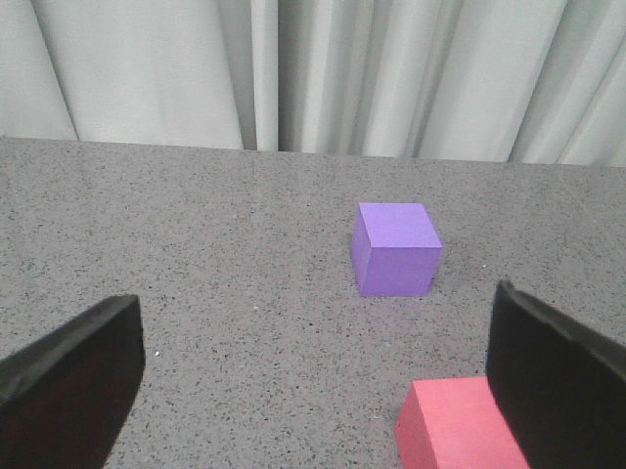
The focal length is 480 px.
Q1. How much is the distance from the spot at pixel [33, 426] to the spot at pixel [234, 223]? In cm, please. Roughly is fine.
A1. That's roughly 43 cm.

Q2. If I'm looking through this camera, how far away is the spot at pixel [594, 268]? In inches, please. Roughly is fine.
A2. Estimated at 19 in.

